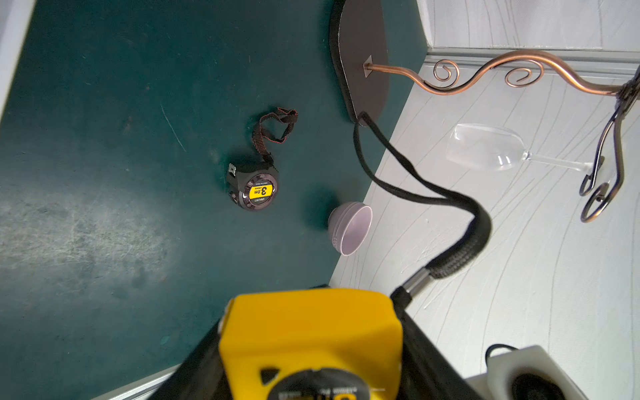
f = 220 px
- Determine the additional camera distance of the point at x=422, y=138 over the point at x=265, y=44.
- 319 mm
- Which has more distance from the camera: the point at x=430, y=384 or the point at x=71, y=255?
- the point at x=71, y=255
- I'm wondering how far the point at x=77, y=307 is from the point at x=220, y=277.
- 148 mm
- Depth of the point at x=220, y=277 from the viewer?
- 334 mm
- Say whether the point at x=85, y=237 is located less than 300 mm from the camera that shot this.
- yes
